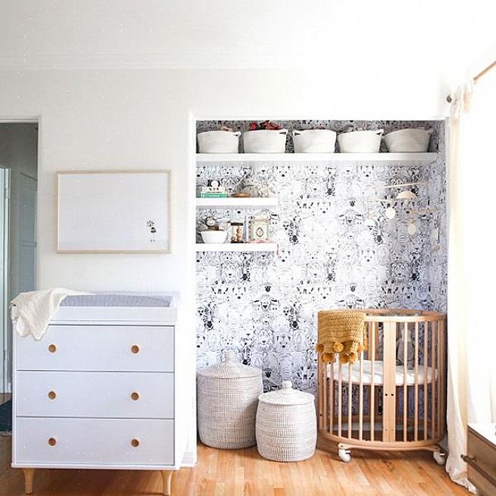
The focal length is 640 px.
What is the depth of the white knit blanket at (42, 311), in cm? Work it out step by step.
Endpoints: (66, 288), (19, 336)
Actual size ≈ 32.8 cm
Size in the image = √((66 − 19)² + (336 − 288)²) = 67 px
Depth = focal length × actual size / size in the image = 640 × 32.8 / 67 = 313.3 cm
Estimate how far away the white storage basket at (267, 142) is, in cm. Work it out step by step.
Endpoints: (242, 142), (286, 141)
Actual size ≈ 29.2 cm
Size in the image = √((286 − 242)² + (142 − 141)²) = 44 px
Depth = focal length × actual size / size in the image = 640 × 29.2 / 44 = 424.7 cm
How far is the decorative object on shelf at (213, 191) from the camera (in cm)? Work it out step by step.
Endpoints: (200, 192), (227, 192)
Actual size ≈ 18.5 cm
Size in the image = 227 − 200 = 27 px
Depth = focal length × actual size / size in the image = 640 × 18.5 / 27 = 438.5 cm
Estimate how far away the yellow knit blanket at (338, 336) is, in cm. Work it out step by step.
Endpoints: (342, 309), (342, 363)
Actual size ≈ 31.0 cm
Size in the image = 363 − 309 = 54 px
Depth = focal length × actual size / size in the image = 640 × 31.0 / 54 = 367.4 cm
